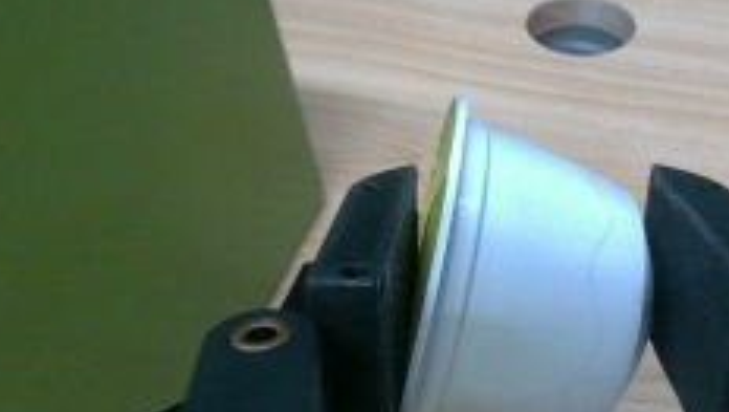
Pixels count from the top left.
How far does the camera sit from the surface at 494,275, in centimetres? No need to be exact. Approximately 8 centimetres
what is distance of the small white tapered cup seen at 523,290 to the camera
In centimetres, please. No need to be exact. Approximately 8 centimetres
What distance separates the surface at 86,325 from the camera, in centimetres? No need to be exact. Approximately 15 centimetres
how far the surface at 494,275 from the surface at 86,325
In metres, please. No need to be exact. Approximately 0.10 metres
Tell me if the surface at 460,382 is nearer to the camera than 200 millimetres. Yes
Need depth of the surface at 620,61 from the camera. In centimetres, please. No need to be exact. Approximately 28 centimetres
